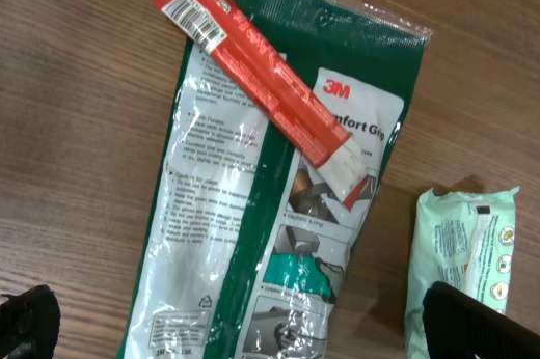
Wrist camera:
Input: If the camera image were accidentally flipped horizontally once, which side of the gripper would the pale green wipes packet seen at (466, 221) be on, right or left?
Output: left
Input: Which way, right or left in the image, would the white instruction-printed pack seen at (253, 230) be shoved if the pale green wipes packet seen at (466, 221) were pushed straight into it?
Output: left
